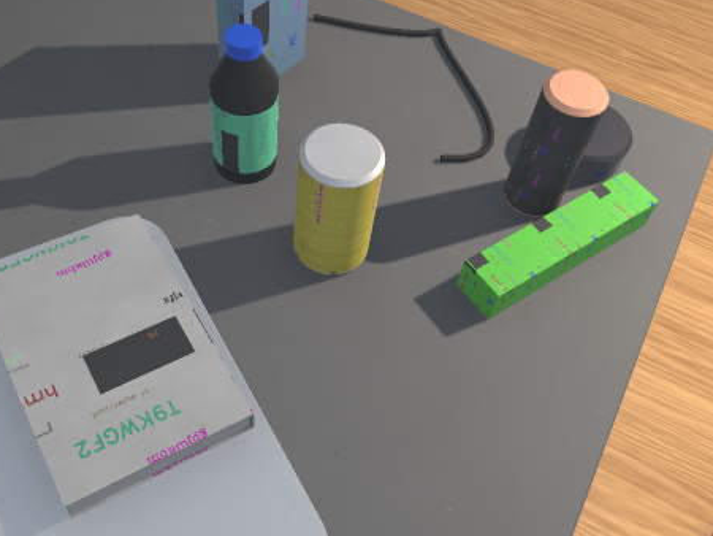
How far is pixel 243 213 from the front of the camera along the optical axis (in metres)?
0.728

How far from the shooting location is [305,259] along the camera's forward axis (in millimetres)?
690

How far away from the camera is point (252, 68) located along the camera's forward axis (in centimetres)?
65.6

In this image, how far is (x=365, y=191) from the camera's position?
614 mm

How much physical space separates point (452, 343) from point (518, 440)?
3.72 inches

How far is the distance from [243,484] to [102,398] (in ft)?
0.327

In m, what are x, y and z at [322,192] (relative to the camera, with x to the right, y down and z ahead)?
(-0.026, -0.057, 0.611)

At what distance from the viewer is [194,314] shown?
20.53 inches

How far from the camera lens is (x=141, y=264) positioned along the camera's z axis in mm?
540

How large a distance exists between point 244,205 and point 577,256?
0.296 metres

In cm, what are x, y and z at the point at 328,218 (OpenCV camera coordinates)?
(-2.2, -3.9, 63.2)

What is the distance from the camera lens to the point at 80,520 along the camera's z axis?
45.8cm

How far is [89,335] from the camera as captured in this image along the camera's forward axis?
0.505m
